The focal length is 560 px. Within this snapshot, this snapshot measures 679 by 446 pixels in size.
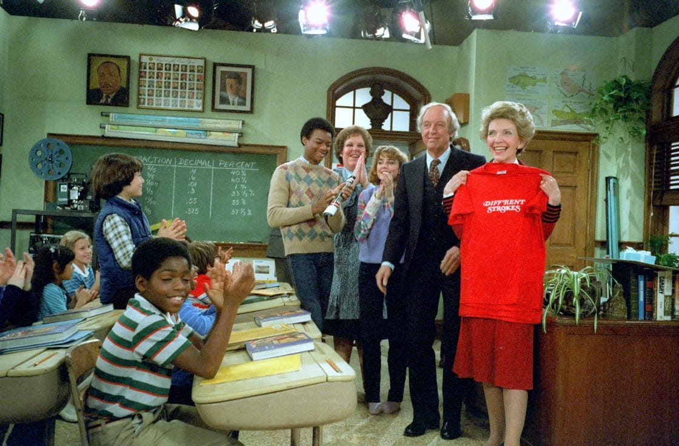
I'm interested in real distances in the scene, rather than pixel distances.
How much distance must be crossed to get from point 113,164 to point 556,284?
1.95 m

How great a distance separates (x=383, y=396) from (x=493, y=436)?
108 cm

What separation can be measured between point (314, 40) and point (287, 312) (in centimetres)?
421

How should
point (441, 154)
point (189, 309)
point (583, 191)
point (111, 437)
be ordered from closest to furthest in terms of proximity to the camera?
point (111, 437), point (189, 309), point (441, 154), point (583, 191)

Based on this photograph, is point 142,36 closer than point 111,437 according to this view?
No

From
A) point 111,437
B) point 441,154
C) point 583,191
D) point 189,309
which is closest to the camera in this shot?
point 111,437

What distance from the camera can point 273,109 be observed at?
5.62 m

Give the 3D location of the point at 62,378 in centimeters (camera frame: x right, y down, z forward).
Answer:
(-69, 39, 140)

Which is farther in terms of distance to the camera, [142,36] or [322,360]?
[142,36]

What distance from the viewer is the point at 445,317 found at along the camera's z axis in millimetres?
2561

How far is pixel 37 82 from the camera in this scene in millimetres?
5418

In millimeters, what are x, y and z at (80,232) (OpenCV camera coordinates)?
(-1778, 69, 3867)

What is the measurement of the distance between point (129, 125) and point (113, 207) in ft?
10.8

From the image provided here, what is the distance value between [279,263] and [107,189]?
5.11ft

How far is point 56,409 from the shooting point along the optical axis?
54.8 inches

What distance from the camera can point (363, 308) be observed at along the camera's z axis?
2.86 metres

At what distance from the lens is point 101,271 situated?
2424mm

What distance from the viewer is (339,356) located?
57.8 inches

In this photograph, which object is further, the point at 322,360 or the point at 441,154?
the point at 441,154

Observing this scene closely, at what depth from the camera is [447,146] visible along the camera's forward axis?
264 cm

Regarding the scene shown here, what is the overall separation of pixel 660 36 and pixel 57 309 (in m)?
5.38

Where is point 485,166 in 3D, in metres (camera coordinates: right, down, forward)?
(0.58, -0.23, 2.25)

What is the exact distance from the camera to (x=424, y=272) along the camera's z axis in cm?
254
